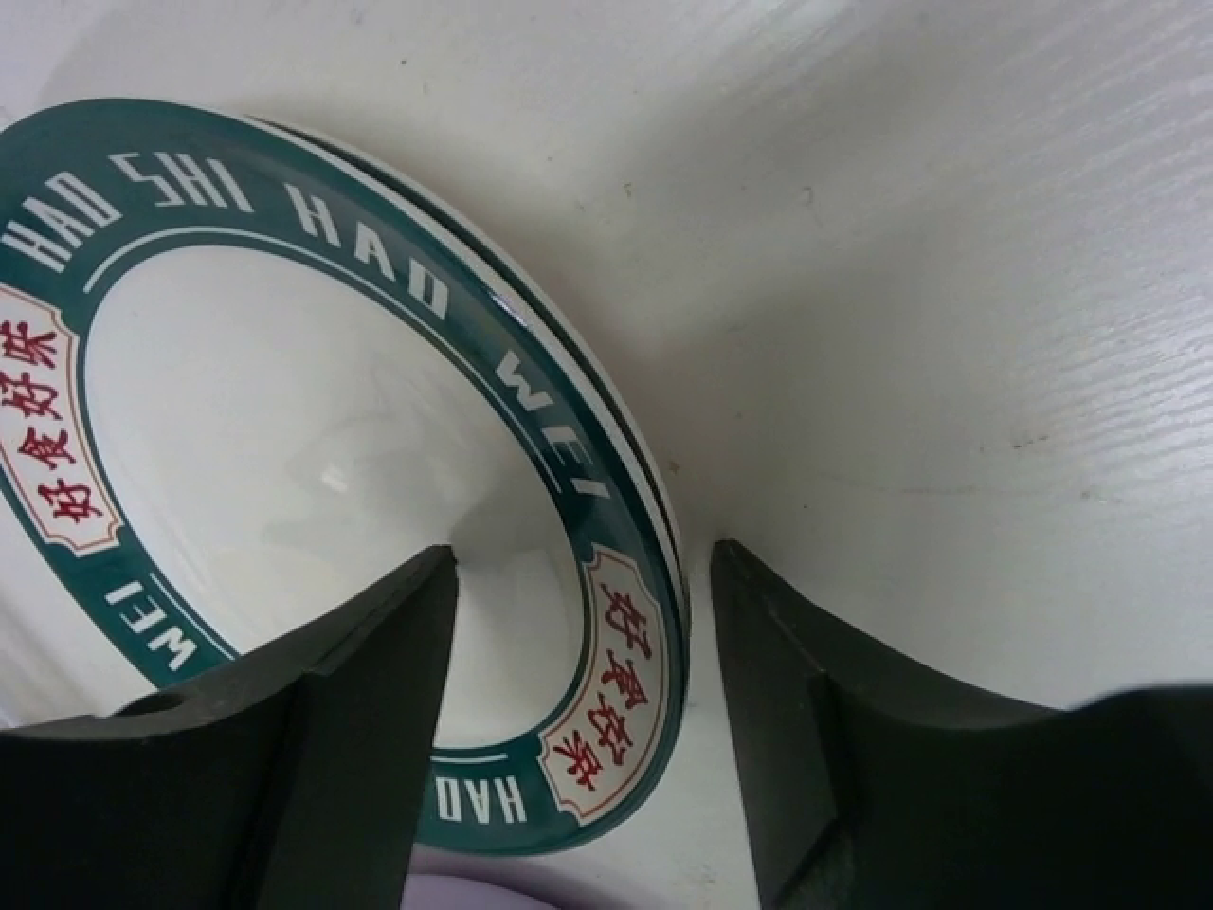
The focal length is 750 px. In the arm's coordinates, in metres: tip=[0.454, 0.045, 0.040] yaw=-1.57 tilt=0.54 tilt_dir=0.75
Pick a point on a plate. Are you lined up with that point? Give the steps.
Plate: pixel (317, 387)
Where the gripper would land: (584, 557)
Offset right in the image ≈ -0.052 m
Offset up in the image ≈ 0.032 m
Image right, in the arm's axes = (cos(yaw), sin(yaw)) = (cos(-1.57), sin(-1.57)) = (0.001, -1.000)
Image up, in the arm's axes = (-sin(yaw), cos(yaw)) = (1.000, 0.001)
Move = offset right × image right + offset up × image up = -0.052 × (0.001, -1.000) + 0.032 × (1.000, 0.001) = (0.032, 0.052) m
New position = tip + move = (0.454, 0.045) + (0.032, 0.052) = (0.486, 0.097) m
Length of the move = √(0.032² + 0.052²) = 0.061 m
Lined up (within 0.02 m)? 0.061 ≥ 0.02, so no
